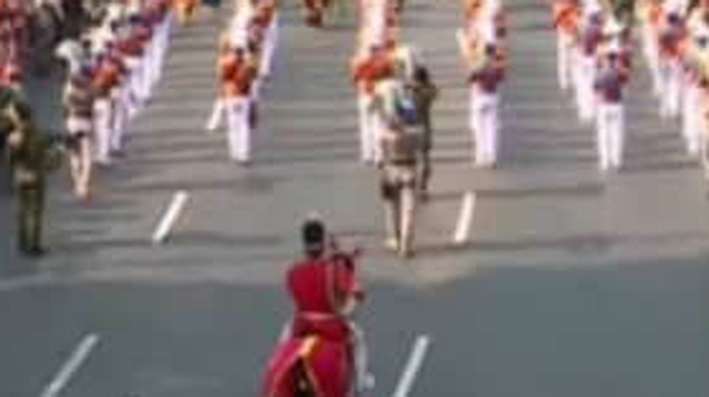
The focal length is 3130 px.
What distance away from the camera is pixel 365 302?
994 inches

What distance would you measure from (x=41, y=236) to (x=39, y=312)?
2755 millimetres

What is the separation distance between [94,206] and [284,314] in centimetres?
505

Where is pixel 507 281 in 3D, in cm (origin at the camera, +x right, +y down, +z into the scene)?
(128, 70, 2618)

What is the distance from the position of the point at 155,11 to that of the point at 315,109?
2.78 m

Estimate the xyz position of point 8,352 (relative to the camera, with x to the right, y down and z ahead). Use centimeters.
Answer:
(-262, 117, 2364)

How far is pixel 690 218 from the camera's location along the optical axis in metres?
28.8

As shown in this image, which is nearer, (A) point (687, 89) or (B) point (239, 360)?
(B) point (239, 360)

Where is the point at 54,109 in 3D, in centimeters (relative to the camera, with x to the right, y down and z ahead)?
(-335, -99, 3490)

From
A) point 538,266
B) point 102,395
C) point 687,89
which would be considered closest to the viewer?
point 102,395

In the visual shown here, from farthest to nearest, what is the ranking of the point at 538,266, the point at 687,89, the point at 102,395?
1. the point at 687,89
2. the point at 538,266
3. the point at 102,395

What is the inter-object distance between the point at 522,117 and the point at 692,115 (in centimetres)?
263

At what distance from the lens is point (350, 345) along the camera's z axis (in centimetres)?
1930

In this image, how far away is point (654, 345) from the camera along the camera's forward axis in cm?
2390

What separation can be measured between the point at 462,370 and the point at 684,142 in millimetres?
10105

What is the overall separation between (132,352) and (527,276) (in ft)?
13.6

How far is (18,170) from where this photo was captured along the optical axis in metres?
26.9

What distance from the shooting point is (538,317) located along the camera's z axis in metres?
24.9

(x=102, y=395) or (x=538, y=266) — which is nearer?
(x=102, y=395)

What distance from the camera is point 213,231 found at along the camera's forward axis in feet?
92.9

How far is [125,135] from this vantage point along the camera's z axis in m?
33.0

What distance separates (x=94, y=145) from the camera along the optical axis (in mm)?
30669
